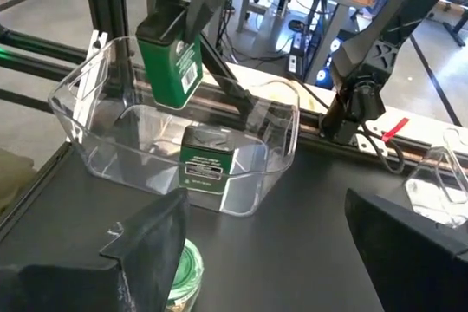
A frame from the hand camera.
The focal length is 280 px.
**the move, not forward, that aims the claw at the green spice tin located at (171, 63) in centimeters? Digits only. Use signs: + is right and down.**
(-7.5, -4.3)

